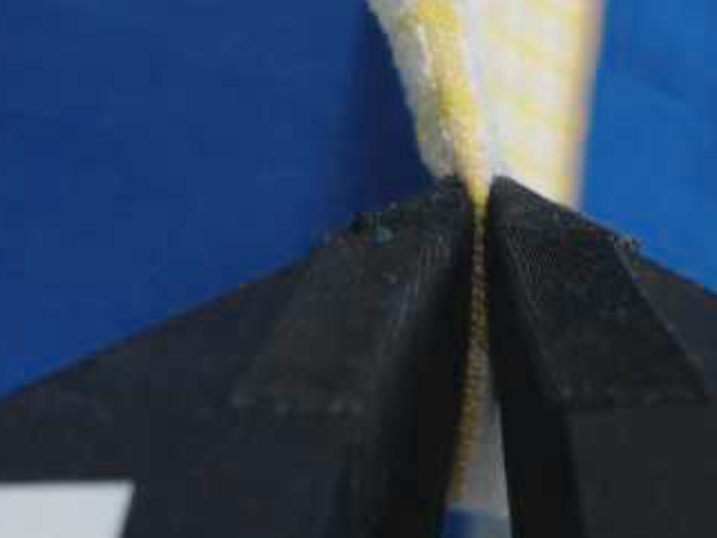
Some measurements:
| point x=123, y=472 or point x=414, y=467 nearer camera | Point x=123, y=472 |
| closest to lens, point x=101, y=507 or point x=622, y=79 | Point x=101, y=507 |
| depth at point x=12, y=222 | 28.7 centimeters |
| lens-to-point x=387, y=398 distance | 10.2 centimeters |
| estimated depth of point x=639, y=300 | 11.5 centimeters |
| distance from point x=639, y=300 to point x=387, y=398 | 2.5 centimeters |
